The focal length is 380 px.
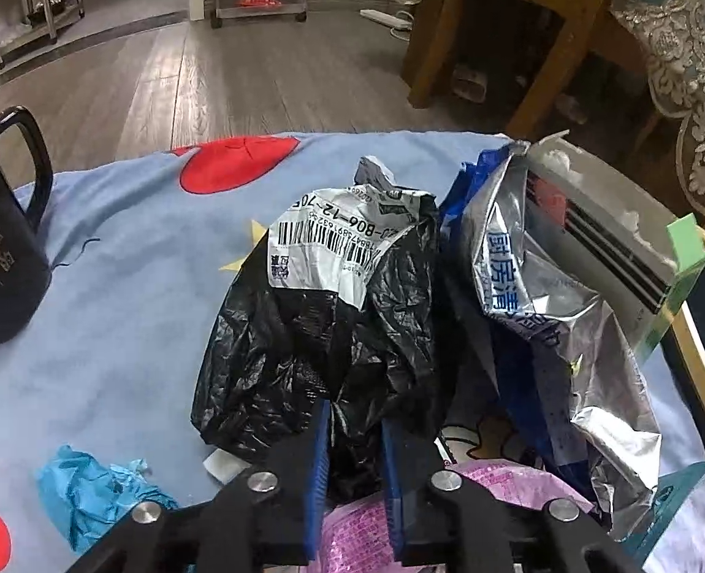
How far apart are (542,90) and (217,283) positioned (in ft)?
1.822

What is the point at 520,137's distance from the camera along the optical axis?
54.5cm

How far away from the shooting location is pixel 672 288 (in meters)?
0.076

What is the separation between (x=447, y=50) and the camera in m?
0.684

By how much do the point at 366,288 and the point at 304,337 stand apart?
26 mm

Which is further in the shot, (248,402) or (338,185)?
(338,185)

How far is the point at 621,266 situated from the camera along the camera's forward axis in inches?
3.49

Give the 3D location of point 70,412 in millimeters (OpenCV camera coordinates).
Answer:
(-139, 58, 139)

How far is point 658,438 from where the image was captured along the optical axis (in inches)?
3.52

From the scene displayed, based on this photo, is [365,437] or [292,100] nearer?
[365,437]

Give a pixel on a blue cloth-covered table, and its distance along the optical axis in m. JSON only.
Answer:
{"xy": [126, 311], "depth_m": 0.175}

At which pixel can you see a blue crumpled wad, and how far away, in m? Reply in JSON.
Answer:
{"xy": [90, 489], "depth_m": 0.099}

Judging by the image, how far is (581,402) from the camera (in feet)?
0.329

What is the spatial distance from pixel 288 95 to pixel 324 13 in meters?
0.793

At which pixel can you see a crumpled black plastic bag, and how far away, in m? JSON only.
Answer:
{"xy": [322, 336], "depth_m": 0.118}

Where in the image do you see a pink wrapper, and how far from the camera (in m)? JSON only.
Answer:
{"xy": [372, 538], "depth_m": 0.107}

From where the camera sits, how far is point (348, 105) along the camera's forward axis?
29.92 inches

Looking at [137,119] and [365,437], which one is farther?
[137,119]

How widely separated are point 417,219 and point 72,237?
0.209 metres

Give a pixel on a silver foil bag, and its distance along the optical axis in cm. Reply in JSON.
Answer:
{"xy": [550, 311], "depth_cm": 10.3}

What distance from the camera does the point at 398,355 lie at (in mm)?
109

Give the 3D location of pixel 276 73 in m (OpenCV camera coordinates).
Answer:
(-0.188, -0.540, 0.830)
